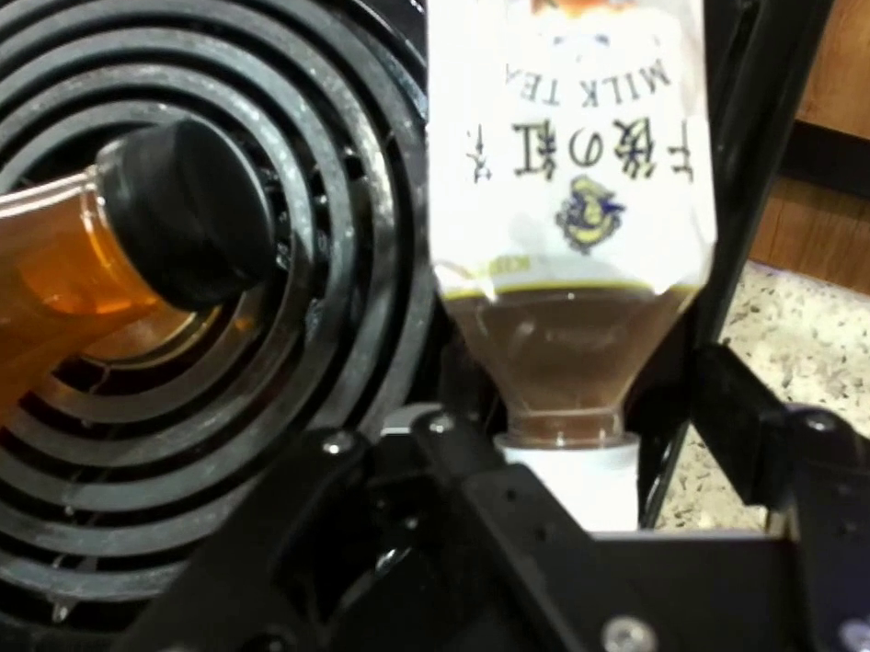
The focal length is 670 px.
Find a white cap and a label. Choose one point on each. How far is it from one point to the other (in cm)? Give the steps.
White cap: pixel (588, 475), depth ≈ 14.0 cm
Label: pixel (571, 165), depth ≈ 13.1 cm
Offset across the image ≈ 6.2 cm
Depth offset = 14.0 - 13.1 = 0.9 cm
Total distance = √(offset across the image² + depth offset²) = √(6.2² + 0.9²) = 6.3 cm
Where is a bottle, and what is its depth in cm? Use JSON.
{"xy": [19, 273], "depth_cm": 14.1}
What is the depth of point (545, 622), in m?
0.07
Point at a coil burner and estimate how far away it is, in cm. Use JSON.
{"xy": [40, 543], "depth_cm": 18.5}
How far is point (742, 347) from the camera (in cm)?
23.1
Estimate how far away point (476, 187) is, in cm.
13.4
